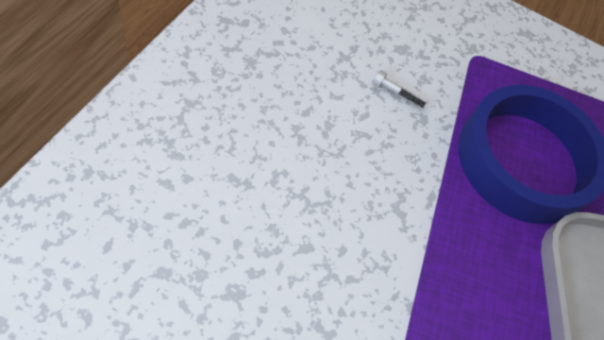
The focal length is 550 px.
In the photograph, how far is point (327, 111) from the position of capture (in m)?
0.371

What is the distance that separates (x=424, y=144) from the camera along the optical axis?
1.218 ft

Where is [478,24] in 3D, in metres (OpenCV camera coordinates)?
(0.141, -0.116, 0.438)

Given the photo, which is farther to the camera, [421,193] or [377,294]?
[421,193]

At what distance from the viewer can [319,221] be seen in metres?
0.330

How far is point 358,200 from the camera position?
1.120 ft

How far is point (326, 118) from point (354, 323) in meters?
0.136

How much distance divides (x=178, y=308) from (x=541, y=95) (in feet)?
0.894

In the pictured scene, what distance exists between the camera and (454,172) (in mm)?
361

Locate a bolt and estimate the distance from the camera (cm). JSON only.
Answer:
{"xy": [396, 88], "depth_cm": 38.1}

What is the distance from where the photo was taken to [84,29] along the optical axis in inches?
28.70

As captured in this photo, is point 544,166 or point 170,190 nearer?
point 170,190

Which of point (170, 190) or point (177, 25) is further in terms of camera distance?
point (177, 25)

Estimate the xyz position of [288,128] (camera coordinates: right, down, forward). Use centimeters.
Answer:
(-0.9, -2.7, 35.9)

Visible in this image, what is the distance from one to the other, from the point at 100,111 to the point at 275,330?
172 mm

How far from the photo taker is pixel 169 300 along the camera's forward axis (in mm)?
293

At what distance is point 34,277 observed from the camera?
0.943 ft

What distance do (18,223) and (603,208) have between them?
36.2 centimetres
